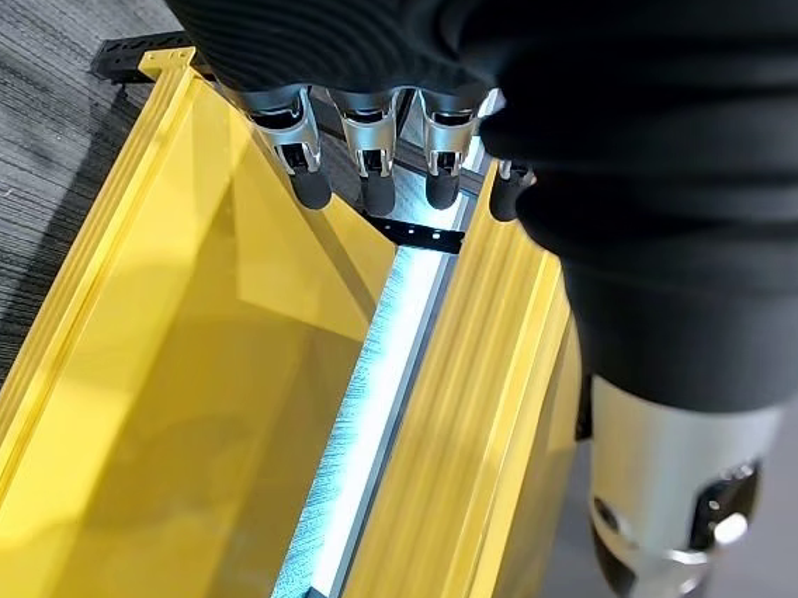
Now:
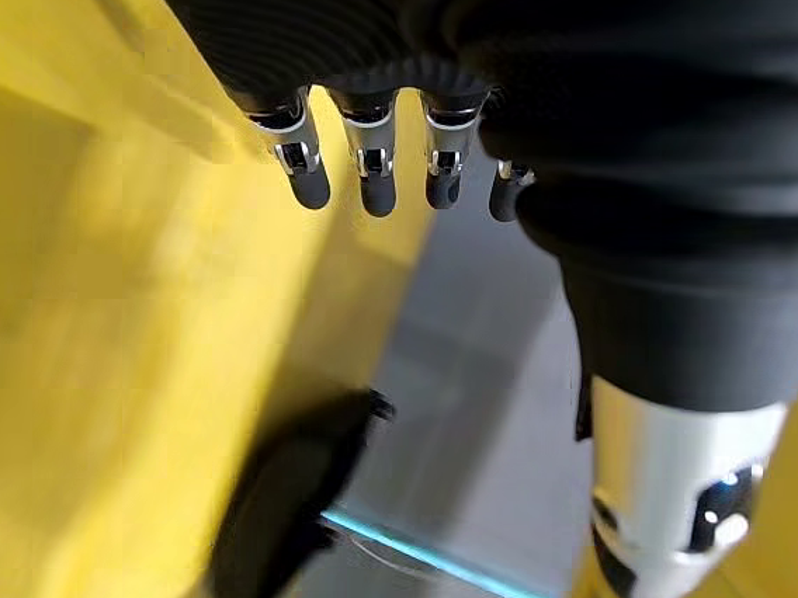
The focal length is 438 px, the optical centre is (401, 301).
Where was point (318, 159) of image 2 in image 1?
on the gripper
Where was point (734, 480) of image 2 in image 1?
on the gripper
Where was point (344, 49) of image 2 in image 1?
on the gripper
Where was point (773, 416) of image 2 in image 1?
on the gripper
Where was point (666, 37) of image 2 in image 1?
on the gripper
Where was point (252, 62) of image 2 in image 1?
on the gripper
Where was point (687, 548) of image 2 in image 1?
on the gripper
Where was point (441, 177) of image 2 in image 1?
on the gripper
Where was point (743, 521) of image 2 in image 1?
on the gripper
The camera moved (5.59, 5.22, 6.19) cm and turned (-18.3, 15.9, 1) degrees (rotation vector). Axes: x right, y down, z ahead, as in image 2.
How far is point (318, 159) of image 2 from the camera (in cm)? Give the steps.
Match in image 1: it moves with the camera, so can't triangulate
Depth ≈ 14.8 cm
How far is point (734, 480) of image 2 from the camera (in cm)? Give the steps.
Match in image 1: it moves with the camera, so can't triangulate
Depth ≈ 6.4 cm
